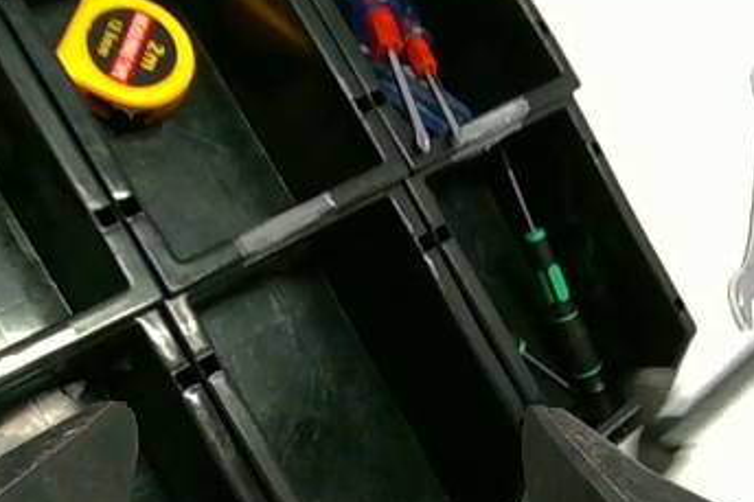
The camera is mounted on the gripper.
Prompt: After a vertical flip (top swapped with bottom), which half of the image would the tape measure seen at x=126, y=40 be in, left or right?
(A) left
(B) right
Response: A

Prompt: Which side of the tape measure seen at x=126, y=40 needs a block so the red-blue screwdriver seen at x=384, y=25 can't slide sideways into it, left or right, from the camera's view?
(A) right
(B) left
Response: A

